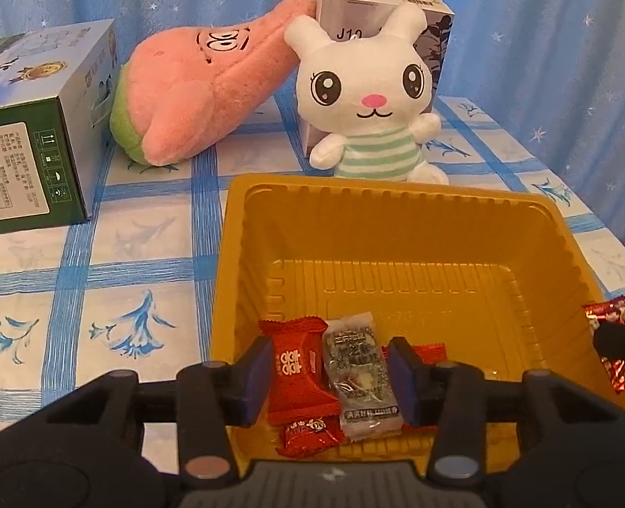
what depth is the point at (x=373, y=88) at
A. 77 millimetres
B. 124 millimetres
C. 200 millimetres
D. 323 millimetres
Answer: D
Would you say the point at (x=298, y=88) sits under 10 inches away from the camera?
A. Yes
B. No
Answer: B
